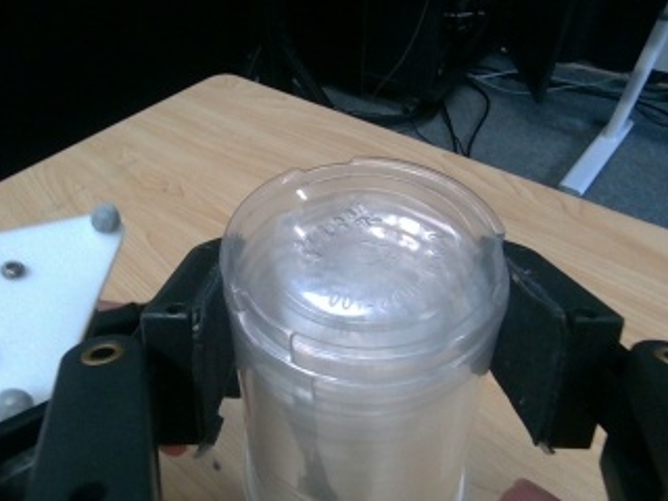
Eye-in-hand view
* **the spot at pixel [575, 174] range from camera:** 54 in
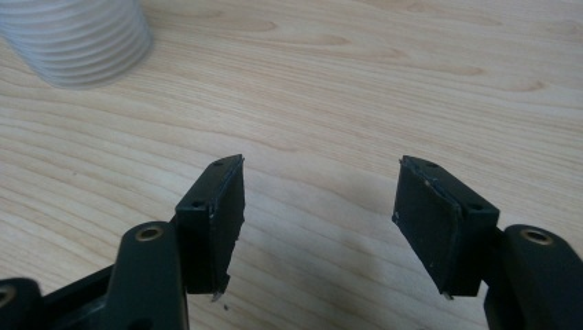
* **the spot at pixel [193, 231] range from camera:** 3 in
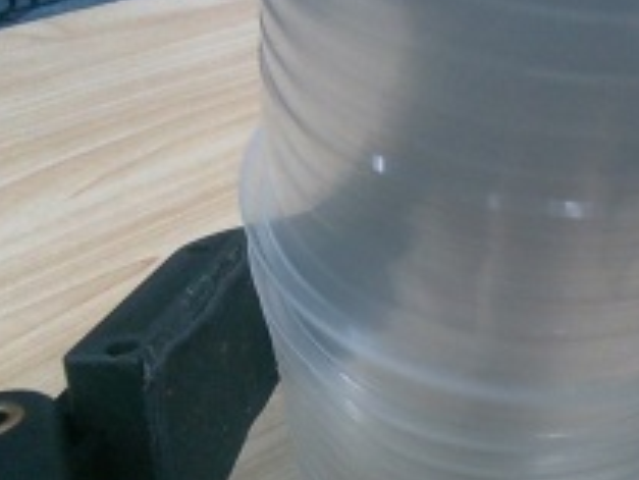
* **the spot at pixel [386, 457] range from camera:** 3 in
